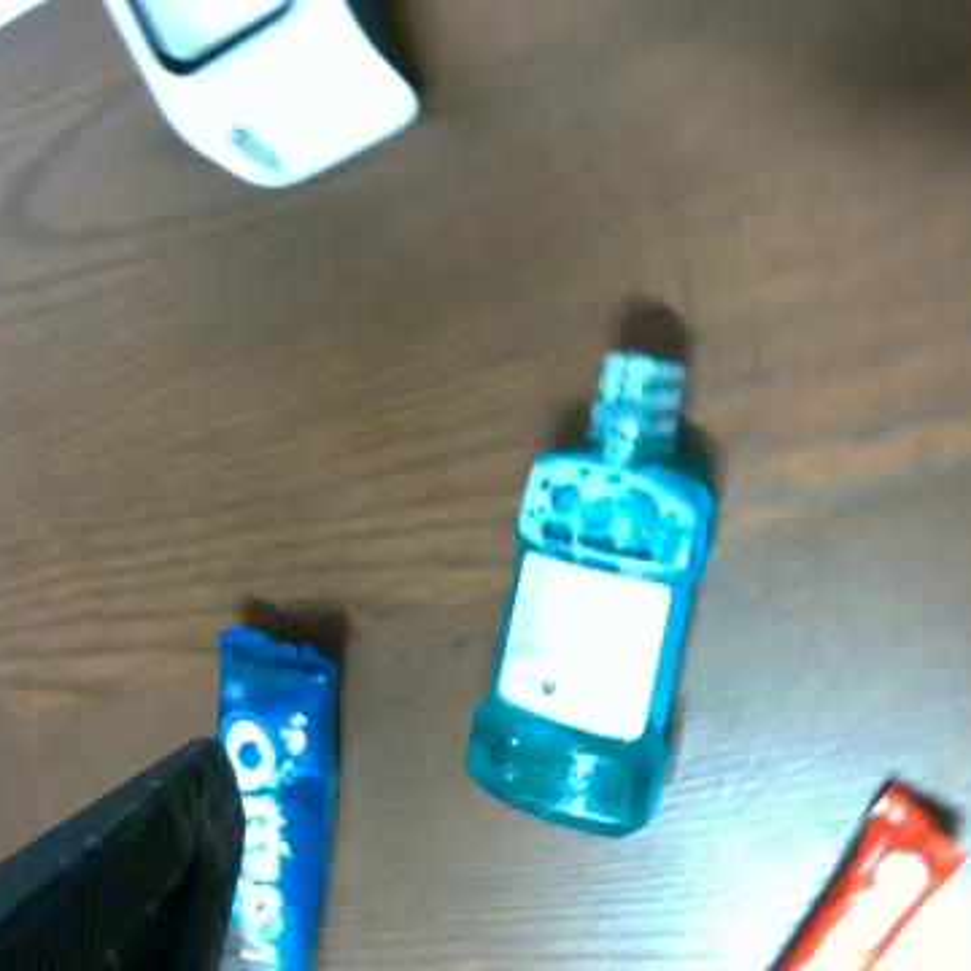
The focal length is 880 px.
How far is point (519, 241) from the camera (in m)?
0.36
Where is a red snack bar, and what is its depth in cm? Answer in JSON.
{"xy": [904, 859], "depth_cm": 30.7}
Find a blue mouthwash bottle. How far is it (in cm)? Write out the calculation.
Pixel: (616, 511)
Edges: (555, 821), (648, 356)
Apparent span = √((648 - 555)² + (821 - 356)²) = 474 px
Actual span ≈ 17.0 cm
Distance from the camera = focal length × actual span / apparent span = 880 × 17.0 / 474 = 31.6 cm
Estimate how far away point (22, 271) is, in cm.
44.9
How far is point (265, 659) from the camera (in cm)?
38.2
